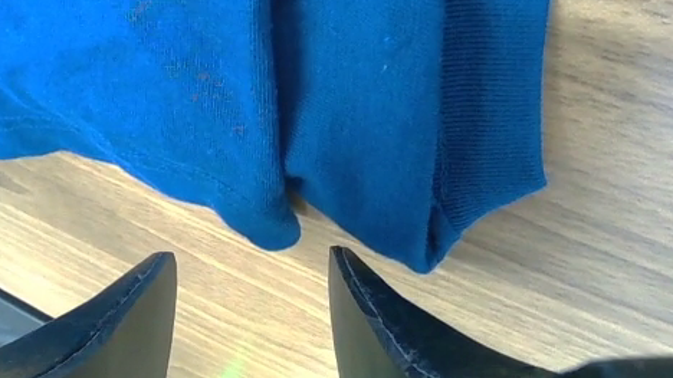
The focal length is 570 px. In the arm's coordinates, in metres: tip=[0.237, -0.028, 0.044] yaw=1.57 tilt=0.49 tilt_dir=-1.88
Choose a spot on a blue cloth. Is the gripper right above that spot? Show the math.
Blue cloth: at (236, 20)
Spot straight below the gripper: (266, 237)
Offset right in the image ~ -0.002 m
Offset up in the image ~ 0.064 m
Image right, in the arm's axes = (cos(yaw), sin(yaw)) = (cos(1.57), sin(1.57)) = (0.001, 1.000)
Image up, in the arm's axes = (-sin(yaw), cos(yaw)) = (-1.000, 0.001)
Move = offset right * image right + offset up * image up = -0.002 * (0.001, 1.000) + 0.064 * (-1.000, 0.001) = (-0.064, -0.002) m
Target = tip + move = (0.237, -0.028) + (-0.064, -0.002) = (0.173, -0.030) m
Distance to move = sqrt((-0.064)**2 + (-0.002)**2) = 0.064 m
Lined up (within 0.02 m)? 0.064 >= 0.02, so no
